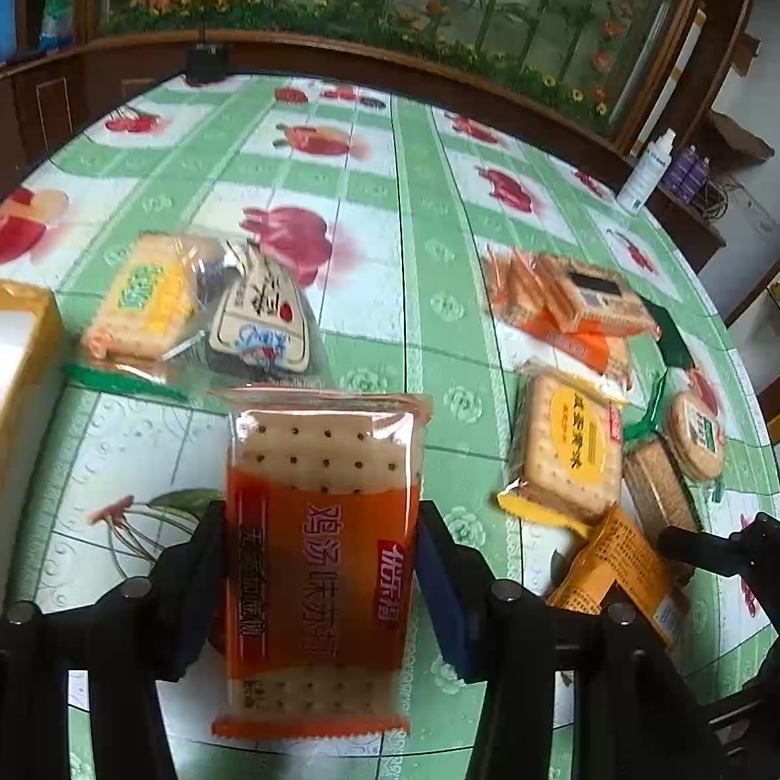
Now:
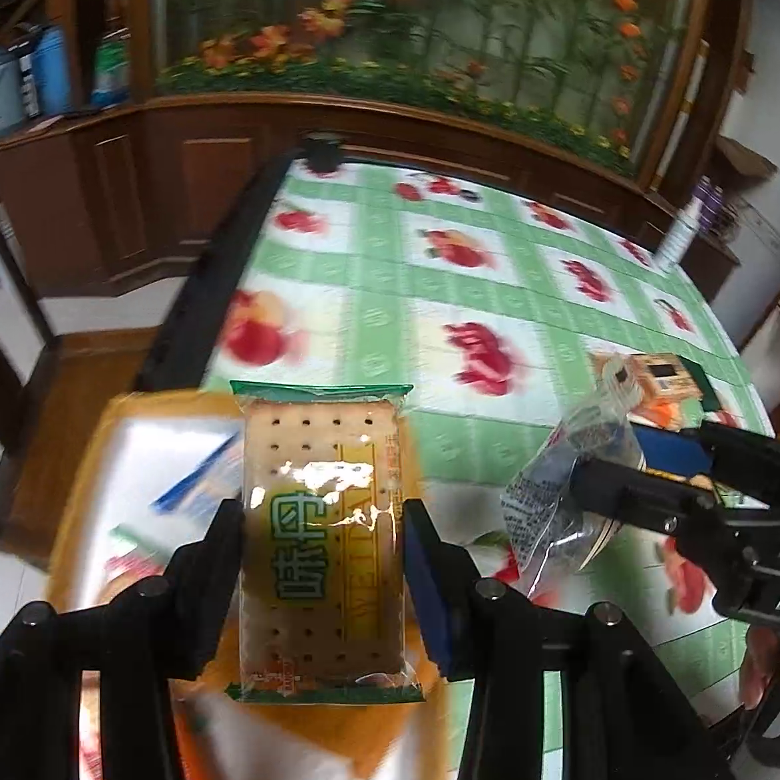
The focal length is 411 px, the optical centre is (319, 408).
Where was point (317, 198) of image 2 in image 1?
[174, 104]
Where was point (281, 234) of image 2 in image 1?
[107, 136]
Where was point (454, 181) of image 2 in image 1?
[360, 91]
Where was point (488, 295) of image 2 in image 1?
[337, 181]
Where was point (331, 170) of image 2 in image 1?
[212, 81]
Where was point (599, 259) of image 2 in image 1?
[536, 177]
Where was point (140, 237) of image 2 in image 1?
hidden
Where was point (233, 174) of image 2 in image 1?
hidden
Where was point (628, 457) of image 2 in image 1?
moved
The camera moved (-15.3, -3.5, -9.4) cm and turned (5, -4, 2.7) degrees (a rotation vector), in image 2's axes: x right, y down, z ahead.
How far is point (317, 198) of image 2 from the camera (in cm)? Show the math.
In image 1: (174, 104)
Lens distortion: too large to triangulate
Depth by eye ≈ 49.3 cm
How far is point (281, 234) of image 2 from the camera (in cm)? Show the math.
In image 1: (107, 136)
Lens distortion: too large to triangulate
Depth by eye ≈ 42.7 cm
